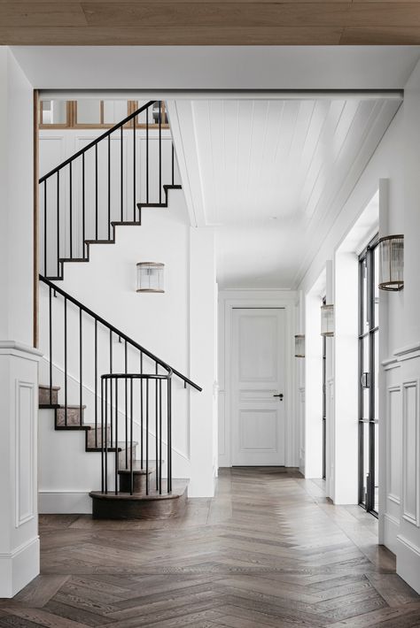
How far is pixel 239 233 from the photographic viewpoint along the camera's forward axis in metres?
7.53

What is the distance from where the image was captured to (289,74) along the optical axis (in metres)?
3.53

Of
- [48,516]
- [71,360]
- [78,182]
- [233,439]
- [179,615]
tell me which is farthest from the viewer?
[233,439]

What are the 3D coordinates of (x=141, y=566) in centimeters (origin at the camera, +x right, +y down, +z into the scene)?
(-36, 131, 399)

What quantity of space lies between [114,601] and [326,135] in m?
2.99

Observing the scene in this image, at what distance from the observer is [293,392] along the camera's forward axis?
11117 millimetres

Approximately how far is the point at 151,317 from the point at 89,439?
1.39 m

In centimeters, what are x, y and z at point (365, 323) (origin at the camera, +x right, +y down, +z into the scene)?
(126, 8, 624)

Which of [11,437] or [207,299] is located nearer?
[11,437]

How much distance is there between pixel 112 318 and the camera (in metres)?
7.08

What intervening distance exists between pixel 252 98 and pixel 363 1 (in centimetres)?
89

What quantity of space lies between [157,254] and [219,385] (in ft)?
14.6

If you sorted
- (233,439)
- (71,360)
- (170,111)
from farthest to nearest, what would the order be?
(233,439)
(71,360)
(170,111)

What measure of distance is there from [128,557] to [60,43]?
2682 mm

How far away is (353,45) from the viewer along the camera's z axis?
3285 mm

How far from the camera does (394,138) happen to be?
13.9 feet

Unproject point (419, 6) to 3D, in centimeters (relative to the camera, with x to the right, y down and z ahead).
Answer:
(82, -120, 300)

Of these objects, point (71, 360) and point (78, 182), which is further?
point (78, 182)

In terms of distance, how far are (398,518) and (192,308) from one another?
337 centimetres

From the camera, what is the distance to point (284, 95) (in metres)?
3.72

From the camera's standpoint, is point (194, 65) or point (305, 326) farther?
point (305, 326)

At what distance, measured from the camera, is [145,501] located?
568 cm

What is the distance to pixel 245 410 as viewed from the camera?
36.8ft
